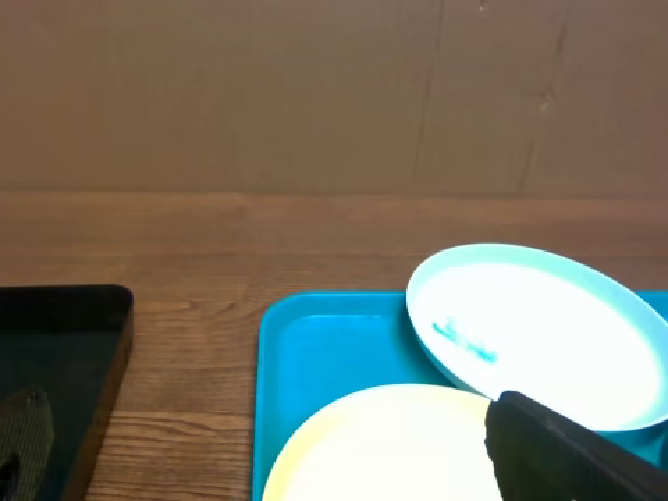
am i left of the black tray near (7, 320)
No.

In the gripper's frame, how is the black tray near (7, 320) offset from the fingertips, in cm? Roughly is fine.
Left by 21 centimetres; down by 14 centimetres; forward by 23 centimetres.

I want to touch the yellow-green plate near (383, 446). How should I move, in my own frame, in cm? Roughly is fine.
Right by 7 centimetres; down by 15 centimetres; forward by 12 centimetres.

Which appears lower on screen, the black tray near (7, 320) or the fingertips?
The fingertips.

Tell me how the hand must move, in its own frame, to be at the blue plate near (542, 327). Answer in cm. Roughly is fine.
Right by 22 centimetres; down by 14 centimetres; forward by 23 centimetres.

